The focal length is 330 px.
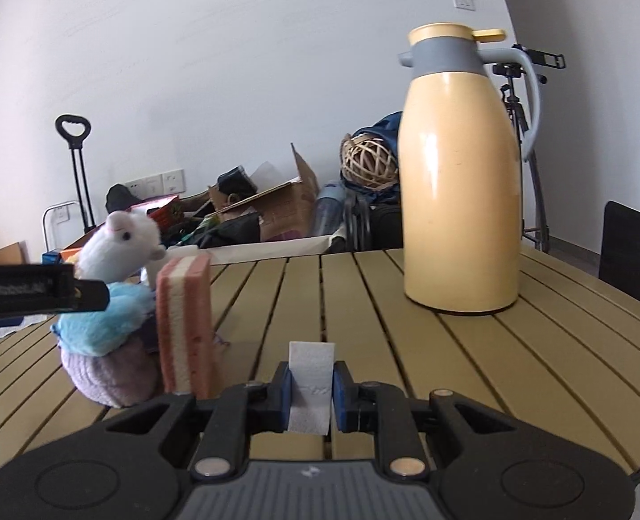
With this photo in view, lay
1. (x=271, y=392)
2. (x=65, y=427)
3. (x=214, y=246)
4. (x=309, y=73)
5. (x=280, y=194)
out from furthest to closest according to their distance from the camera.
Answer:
(x=309, y=73), (x=280, y=194), (x=214, y=246), (x=65, y=427), (x=271, y=392)

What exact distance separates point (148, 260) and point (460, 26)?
1.297ft

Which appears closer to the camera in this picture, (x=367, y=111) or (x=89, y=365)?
(x=89, y=365)

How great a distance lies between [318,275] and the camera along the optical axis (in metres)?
0.508

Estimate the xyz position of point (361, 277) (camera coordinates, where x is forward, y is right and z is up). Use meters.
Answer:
(0.474, 0.059, -0.025)

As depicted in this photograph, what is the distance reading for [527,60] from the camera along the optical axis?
248 millimetres

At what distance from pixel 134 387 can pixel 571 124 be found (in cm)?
239.2

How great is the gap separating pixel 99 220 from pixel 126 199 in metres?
0.241

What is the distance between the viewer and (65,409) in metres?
0.203

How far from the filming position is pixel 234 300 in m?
0.444

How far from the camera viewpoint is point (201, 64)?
1048 mm

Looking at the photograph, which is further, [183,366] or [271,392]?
[183,366]

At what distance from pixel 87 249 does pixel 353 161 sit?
879 millimetres

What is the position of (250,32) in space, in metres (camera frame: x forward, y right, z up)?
(1.024, -0.254, 0.871)

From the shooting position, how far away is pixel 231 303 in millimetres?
434

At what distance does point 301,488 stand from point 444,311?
316 mm

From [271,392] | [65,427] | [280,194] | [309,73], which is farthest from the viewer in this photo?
[309,73]

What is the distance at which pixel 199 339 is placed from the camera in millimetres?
217

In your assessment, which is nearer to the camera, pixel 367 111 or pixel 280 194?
pixel 280 194

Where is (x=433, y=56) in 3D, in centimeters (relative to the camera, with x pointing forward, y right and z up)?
(28.9, 11.9, 21.7)

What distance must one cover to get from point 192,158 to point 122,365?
1.087 meters

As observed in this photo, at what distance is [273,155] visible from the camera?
1143mm

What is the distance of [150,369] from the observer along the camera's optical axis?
23.4 centimetres
